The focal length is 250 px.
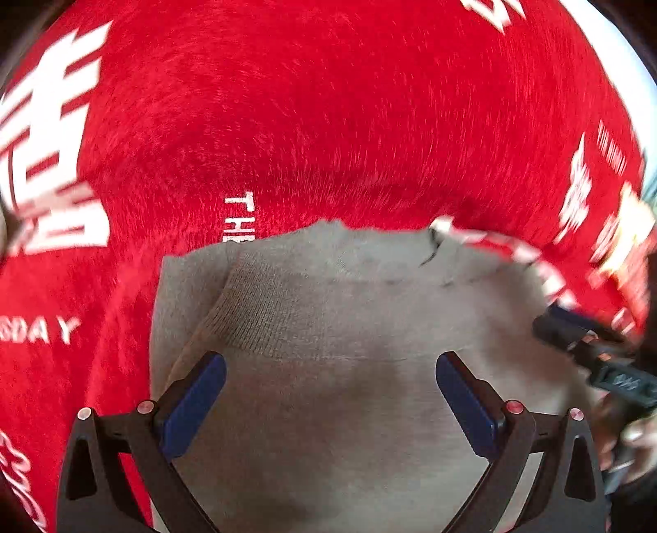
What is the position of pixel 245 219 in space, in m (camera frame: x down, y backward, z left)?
(-0.065, -0.253, 0.090)

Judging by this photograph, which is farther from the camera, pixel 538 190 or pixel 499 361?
pixel 538 190

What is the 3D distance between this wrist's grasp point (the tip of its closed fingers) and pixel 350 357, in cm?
4.5

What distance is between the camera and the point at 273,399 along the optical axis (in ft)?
0.43

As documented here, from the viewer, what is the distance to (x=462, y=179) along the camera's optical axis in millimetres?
229

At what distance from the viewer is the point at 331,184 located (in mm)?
229

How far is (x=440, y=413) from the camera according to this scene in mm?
141

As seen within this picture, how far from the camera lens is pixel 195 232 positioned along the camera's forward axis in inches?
9.12

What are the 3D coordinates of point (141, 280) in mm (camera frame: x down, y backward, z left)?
(0, -194, 182)

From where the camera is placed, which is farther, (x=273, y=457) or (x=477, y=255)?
(x=477, y=255)

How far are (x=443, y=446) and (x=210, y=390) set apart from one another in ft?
0.46

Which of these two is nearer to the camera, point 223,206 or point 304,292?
point 304,292

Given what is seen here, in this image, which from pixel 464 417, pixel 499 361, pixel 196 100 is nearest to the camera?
pixel 464 417

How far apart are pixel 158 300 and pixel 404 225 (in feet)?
0.87

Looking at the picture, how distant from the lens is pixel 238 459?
0.333ft

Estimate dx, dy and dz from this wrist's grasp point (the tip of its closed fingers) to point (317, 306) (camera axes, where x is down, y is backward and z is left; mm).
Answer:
(-14, -64, 10)

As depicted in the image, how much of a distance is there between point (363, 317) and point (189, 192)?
206 millimetres

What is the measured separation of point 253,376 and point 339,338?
6.8 cm

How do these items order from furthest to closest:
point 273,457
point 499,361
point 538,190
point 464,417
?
1. point 538,190
2. point 499,361
3. point 273,457
4. point 464,417

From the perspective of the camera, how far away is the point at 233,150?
17.9 cm

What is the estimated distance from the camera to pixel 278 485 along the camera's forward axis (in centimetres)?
9.7

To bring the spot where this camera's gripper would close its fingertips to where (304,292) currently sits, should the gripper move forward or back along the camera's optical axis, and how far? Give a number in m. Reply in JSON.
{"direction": "forward", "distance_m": 0.069}

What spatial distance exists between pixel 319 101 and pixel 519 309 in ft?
0.97

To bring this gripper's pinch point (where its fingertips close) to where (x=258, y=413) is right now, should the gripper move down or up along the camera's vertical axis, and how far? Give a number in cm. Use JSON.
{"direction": "down", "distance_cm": 4.0}

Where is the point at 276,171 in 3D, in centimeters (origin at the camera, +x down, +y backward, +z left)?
(-9.6, -20.7, 4.8)

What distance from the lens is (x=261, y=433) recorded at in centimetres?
11.6

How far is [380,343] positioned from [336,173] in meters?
0.15
